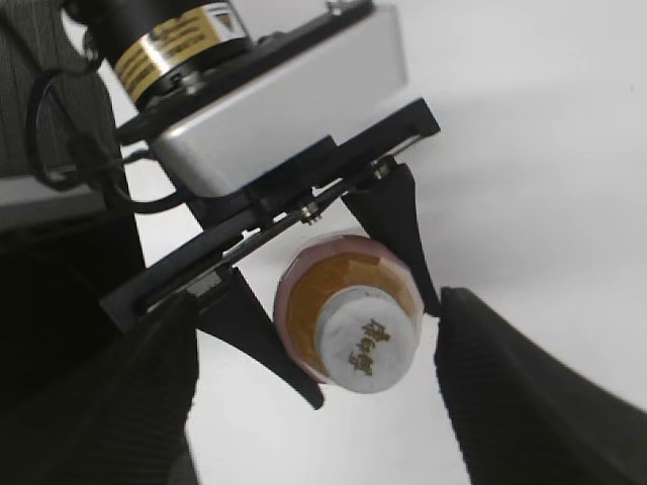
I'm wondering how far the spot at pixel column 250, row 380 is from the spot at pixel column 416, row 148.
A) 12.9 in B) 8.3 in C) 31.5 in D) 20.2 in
B) 8.3 in
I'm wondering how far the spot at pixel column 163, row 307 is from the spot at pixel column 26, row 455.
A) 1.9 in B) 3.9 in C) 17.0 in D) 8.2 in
A) 1.9 in
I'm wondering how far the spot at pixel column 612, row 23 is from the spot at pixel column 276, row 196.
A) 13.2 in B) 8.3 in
A) 13.2 in
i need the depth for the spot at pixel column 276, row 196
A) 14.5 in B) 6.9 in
B) 6.9 in
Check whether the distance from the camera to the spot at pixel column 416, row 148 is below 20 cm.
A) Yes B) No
B) No
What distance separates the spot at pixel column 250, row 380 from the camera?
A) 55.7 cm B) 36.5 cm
B) 36.5 cm
